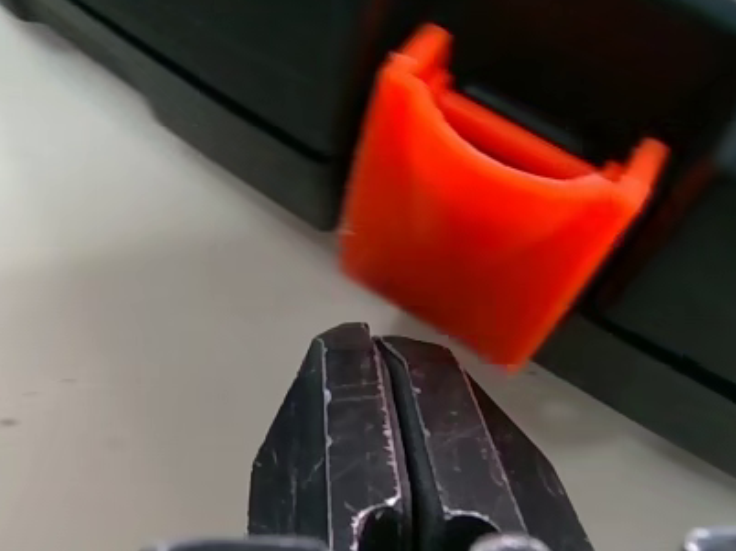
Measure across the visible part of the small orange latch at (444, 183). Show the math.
Real span ≈ 2.8 cm
Opposite edges: (359, 139), (601, 265)
Apparent span = sqrt((601 - 359)^2 + (265 - 139)^2) = 273 px
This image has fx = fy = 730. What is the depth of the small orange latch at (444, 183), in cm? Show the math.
Distance = focal length * real span / apparent span = 730 * 2.8 / 273 = 7.5 cm
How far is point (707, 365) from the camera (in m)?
0.080
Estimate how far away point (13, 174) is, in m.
0.124
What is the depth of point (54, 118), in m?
0.129
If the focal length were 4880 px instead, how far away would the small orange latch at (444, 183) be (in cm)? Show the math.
Distance = focal length * real span / apparent span = 4880 * 2.8 / 273 = 50.1 cm
